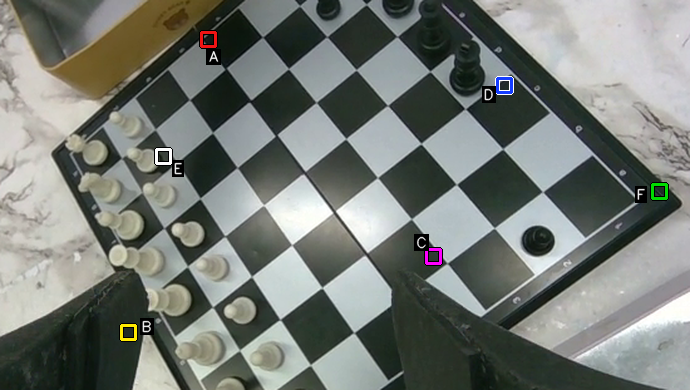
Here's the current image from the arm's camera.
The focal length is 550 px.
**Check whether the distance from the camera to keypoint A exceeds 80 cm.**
No.

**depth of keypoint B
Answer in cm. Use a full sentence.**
The depth of keypoint B is 12.5 cm.

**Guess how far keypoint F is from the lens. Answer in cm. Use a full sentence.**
The depth at keypoint F is 29.3 cm.

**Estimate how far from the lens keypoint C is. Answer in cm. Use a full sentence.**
The z-distance from the camera to keypoint C is 30.9 cm.

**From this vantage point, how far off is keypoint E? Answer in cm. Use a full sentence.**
The distance between the lens and keypoint E is 36.0 cm.

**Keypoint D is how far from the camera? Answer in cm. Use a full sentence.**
The depth of keypoint D is 32.1 cm.

